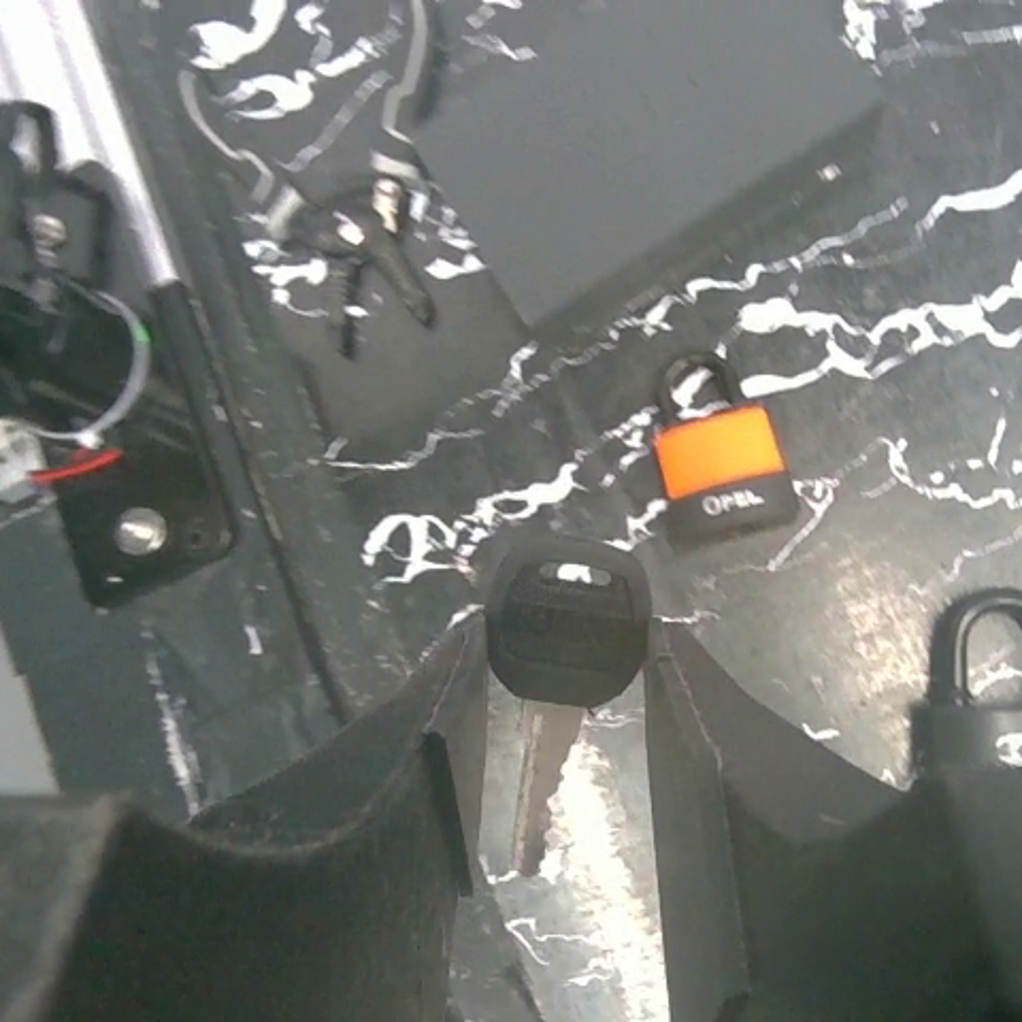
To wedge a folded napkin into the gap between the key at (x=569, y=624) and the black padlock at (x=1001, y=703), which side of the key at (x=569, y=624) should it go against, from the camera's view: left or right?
Right
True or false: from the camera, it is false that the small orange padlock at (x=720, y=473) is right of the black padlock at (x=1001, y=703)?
True
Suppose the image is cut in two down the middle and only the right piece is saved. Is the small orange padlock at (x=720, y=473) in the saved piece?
Yes
